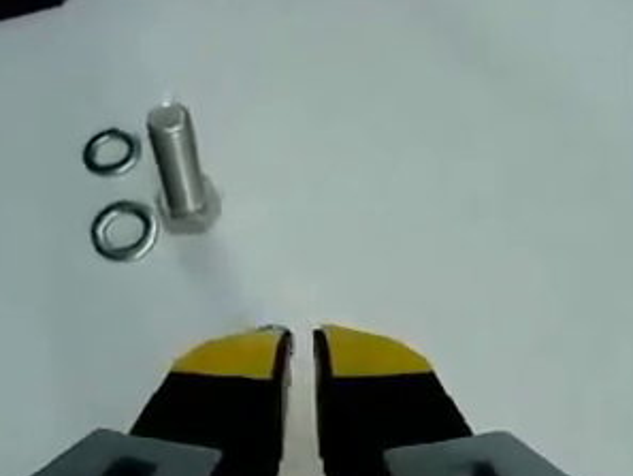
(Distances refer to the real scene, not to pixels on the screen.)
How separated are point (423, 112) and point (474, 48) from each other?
0.10 metres

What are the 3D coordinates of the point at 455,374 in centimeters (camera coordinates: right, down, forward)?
(6.2, 6.4, 19.1)

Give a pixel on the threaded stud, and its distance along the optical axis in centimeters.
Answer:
[180, 165], 18.2 centimeters

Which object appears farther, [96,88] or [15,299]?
[96,88]

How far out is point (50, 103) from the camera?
0.824ft

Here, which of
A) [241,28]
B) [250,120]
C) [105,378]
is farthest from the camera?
[241,28]

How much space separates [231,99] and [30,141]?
13.4cm

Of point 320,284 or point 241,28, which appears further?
point 241,28

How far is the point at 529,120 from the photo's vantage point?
11.09 inches

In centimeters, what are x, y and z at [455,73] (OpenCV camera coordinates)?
(10.3, -11.5, 30.0)

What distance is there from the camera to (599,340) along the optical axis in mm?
200

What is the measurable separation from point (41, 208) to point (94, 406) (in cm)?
11.4

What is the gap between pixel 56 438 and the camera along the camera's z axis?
157 mm

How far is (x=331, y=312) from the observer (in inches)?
8.00

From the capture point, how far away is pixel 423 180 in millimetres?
247

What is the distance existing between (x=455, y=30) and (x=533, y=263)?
21.6cm

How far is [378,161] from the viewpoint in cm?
25.2

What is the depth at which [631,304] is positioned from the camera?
21.1 cm
